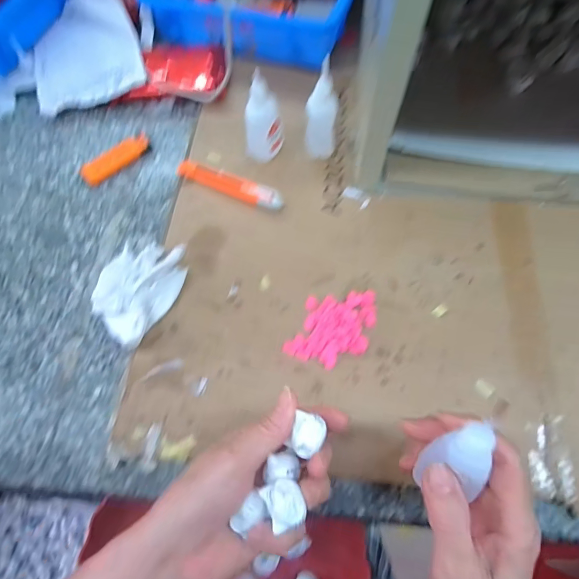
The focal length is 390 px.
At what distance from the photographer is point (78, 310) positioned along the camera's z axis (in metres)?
0.370

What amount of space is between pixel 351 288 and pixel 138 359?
0.650 ft

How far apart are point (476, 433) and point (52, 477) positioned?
0.316m

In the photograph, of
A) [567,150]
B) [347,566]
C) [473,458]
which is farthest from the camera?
[567,150]

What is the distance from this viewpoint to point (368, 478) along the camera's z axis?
0.971 ft

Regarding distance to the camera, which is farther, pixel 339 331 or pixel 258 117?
pixel 258 117

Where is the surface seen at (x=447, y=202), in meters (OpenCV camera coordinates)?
(0.161, -0.089, 0.397)

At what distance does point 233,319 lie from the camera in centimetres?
35.1

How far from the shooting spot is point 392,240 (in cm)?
38.4

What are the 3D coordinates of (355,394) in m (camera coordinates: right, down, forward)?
(0.055, 0.088, 0.325)

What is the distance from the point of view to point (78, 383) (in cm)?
34.2

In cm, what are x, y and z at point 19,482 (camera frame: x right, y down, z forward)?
(-21.6, 15.5, 31.2)

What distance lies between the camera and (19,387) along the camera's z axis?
34.1 cm

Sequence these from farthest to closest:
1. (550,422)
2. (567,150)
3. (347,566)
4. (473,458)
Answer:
(567,150) → (347,566) → (550,422) → (473,458)

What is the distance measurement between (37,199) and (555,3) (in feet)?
2.036

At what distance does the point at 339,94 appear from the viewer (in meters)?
0.469

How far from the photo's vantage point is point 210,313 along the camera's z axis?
13.85 inches

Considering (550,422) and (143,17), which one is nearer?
(550,422)

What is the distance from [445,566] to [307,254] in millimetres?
258

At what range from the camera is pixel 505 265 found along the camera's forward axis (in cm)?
36.9

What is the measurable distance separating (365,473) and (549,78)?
47.0 cm

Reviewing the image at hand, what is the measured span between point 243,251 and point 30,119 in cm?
32.8

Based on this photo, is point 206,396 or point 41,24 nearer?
point 206,396
